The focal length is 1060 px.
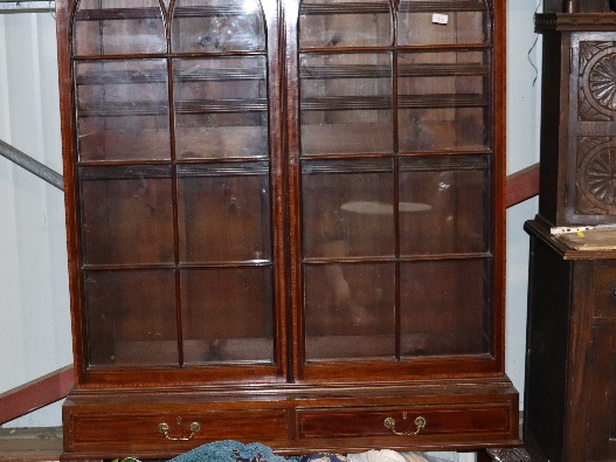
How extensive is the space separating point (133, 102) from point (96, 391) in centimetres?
89

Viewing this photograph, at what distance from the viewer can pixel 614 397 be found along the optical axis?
10.6 feet

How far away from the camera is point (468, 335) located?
11.2ft

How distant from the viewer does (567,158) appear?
3353 millimetres

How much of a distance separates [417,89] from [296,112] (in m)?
0.41

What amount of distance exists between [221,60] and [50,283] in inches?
41.8

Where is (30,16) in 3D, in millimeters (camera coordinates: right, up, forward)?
(-930, 718, 3510)

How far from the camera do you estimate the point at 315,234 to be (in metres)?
3.34

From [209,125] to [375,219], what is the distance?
1.97 ft

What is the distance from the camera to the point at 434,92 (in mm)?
3285

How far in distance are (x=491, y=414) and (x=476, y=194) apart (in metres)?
0.68

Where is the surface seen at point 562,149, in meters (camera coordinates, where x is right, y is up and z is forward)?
(0.80, 0.26, 3.35)

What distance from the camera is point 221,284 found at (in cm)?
336

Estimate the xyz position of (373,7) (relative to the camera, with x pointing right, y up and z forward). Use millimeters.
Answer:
(199, 681, 3219)

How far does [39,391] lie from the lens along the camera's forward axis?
3.76 m

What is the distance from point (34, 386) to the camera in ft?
12.3

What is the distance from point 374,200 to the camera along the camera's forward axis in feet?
10.9

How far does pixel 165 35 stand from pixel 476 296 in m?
1.27
